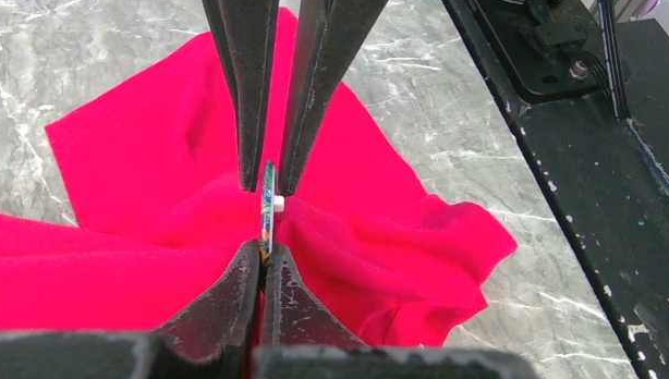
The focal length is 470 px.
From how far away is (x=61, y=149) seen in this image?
0.27 m

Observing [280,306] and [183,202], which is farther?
[183,202]

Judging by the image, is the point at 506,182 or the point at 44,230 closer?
the point at 44,230

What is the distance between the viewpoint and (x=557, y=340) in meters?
0.23

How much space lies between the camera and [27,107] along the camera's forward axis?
28.5 centimetres

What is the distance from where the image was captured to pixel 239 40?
122 mm

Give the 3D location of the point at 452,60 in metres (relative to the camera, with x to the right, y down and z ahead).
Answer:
(0.077, -0.085, 0.319)

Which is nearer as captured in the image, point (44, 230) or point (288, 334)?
point (288, 334)

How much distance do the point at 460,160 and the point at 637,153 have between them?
10.3 centimetres

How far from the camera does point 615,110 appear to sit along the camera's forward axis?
275mm

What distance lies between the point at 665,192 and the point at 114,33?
0.36 metres

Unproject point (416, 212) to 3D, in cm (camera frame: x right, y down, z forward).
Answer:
(4.0, 1.2, 23.6)

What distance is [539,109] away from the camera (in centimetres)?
30.0

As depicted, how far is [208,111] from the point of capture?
0.915 feet

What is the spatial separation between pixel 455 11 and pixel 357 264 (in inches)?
8.76

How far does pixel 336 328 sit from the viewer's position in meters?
0.08

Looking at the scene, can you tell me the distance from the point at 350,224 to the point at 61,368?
0.618 ft

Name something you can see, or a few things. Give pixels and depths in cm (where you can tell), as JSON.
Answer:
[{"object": "black base rail", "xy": [592, 153], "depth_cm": 28.6}, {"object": "brooch", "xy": [266, 214]}]
